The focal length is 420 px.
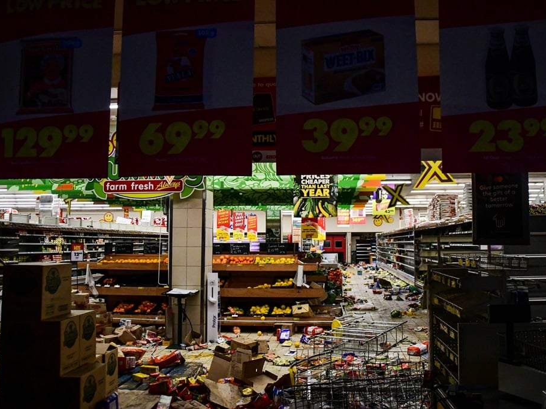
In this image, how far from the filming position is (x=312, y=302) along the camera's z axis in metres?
9.80

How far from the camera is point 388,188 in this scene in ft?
48.4

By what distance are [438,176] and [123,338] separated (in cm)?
736

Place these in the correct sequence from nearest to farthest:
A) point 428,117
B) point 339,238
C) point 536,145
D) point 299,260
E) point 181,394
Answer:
point 536,145 < point 428,117 < point 181,394 < point 299,260 < point 339,238

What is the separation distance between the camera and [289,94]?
2529 mm

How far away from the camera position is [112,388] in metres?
3.77

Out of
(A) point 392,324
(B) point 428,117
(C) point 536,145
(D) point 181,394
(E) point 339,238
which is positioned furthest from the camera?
(E) point 339,238

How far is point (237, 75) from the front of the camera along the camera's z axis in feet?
8.53

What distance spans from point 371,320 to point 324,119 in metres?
8.97

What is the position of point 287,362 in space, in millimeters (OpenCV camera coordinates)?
(235, 2553, 6723)

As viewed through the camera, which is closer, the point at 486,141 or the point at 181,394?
the point at 486,141

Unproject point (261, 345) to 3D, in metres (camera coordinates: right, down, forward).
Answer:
(-0.20, 2.46, 7.29)

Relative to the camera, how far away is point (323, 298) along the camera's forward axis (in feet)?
31.5

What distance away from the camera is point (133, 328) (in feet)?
28.0

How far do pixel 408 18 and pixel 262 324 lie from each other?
7809 mm

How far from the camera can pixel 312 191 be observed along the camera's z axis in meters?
10.5

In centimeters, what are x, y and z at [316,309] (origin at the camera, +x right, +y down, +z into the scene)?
(101, 247, 975)

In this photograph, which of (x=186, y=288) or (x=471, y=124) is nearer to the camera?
(x=471, y=124)

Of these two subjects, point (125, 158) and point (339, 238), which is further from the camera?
point (339, 238)

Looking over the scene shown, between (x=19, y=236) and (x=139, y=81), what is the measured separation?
40.8 feet

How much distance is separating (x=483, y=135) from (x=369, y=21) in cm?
97

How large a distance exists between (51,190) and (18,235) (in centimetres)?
163

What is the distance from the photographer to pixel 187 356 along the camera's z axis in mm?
7535
